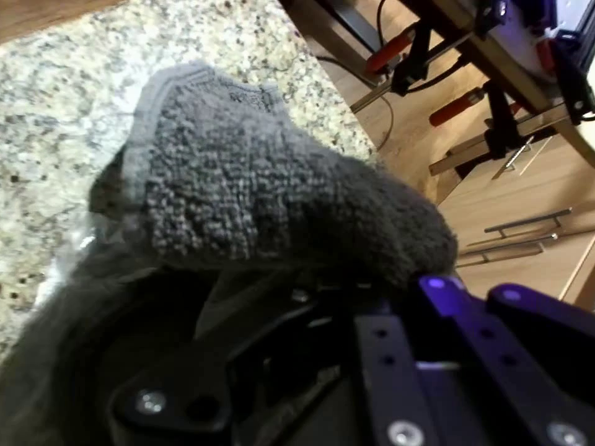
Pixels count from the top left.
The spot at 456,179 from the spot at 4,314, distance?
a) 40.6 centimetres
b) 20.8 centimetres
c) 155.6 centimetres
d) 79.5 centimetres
c) 155.6 centimetres
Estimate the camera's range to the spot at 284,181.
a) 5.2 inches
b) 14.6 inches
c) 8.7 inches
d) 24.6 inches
a) 5.2 inches
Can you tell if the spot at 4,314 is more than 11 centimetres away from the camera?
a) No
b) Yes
b) Yes
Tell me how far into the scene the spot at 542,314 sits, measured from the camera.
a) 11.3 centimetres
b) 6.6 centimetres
a) 11.3 centimetres
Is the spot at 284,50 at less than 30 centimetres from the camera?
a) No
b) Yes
a) No
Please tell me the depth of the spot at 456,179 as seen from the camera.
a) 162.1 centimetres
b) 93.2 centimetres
a) 162.1 centimetres
